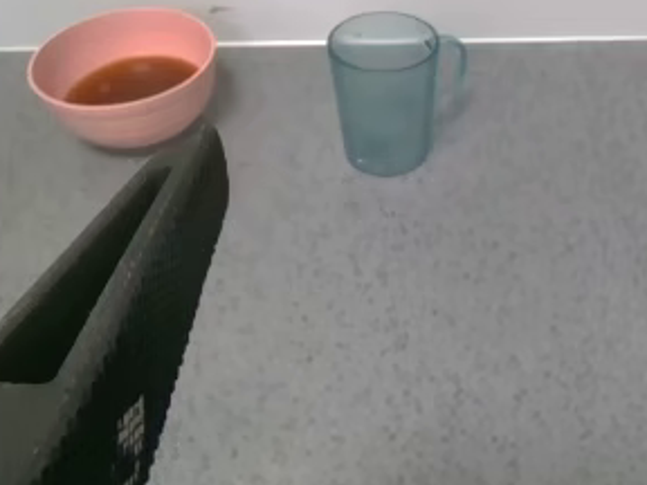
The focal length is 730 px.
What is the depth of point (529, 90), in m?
0.686
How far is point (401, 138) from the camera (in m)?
0.568
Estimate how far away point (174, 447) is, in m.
0.429
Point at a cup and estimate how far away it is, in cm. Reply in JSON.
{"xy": [387, 93], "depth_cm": 53.3}
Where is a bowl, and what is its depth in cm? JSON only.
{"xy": [120, 75], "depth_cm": 63.7}
